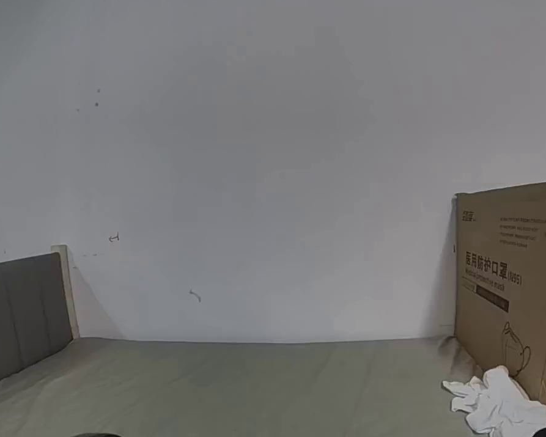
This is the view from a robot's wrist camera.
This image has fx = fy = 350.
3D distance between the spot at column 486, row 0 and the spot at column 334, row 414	1.508 metres.
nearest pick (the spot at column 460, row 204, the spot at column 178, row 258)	The spot at column 460, row 204.
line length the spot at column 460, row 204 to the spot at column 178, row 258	0.985 metres.
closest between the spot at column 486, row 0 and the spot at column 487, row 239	The spot at column 487, row 239.
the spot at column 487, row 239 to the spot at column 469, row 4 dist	0.938 metres.
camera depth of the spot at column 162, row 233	1.241 metres.
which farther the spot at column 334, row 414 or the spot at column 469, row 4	The spot at column 469, row 4.
